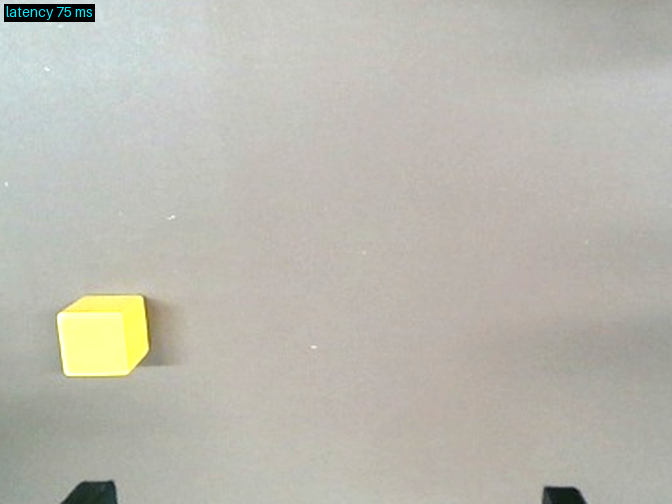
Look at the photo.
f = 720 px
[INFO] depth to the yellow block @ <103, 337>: 52.8 centimetres
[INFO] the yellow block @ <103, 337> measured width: 6.6 centimetres
